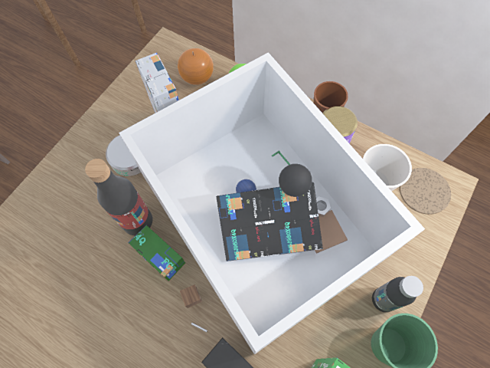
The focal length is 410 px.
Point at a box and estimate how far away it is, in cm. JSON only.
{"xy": [157, 252], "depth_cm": 71.3}
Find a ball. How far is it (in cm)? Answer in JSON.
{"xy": [295, 180], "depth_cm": 66.1}
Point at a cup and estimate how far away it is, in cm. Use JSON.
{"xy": [389, 165], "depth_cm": 78.8}
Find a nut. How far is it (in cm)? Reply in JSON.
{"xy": [326, 205], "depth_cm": 76.5}
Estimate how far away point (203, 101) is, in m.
0.711
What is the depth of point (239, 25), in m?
1.333
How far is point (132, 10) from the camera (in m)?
2.183
